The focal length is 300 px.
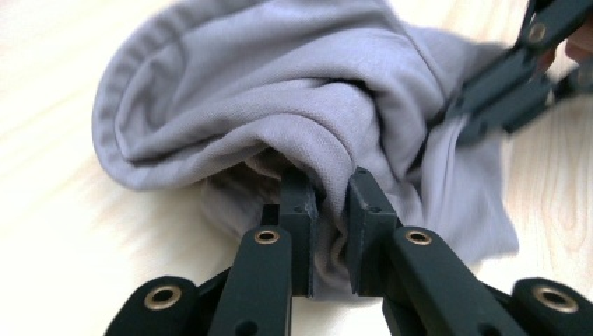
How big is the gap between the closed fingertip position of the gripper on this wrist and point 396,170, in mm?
35

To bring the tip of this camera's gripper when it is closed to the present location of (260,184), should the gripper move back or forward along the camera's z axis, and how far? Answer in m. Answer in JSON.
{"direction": "forward", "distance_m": 0.023}

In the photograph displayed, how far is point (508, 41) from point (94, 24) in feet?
1.113

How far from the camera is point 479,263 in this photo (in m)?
0.143

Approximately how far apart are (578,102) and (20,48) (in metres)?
0.397

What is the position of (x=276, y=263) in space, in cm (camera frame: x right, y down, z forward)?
(-0.4, 1.9, 6.2)

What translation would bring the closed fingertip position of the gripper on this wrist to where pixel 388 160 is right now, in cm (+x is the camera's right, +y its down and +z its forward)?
(2.9, -1.1, 1.3)

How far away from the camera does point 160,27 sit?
0.423ft

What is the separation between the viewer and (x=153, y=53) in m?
0.135

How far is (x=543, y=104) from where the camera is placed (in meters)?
0.112

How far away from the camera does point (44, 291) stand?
0.125m

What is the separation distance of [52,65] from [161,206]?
134mm

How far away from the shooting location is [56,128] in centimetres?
17.0

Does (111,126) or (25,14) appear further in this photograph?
(25,14)

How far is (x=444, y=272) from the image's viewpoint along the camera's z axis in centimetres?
5.8

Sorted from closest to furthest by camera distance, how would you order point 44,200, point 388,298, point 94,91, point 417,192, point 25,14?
point 388,298 → point 417,192 → point 44,200 → point 94,91 → point 25,14

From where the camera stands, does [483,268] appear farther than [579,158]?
No

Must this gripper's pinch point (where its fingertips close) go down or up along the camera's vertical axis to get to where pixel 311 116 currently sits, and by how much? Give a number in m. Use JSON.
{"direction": "up", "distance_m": 0.023}

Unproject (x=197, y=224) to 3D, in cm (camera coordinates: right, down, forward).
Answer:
(-4.8, 2.7, 14.7)

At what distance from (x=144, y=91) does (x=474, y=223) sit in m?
0.163

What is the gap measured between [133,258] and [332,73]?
11.7cm

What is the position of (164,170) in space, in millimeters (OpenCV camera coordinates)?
(-52, 1, 119)

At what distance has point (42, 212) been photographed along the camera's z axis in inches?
5.64

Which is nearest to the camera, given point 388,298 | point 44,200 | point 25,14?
point 388,298

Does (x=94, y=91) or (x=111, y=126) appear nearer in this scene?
(x=111, y=126)

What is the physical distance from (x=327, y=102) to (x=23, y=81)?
203 millimetres

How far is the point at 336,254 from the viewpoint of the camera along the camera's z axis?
0.097 m
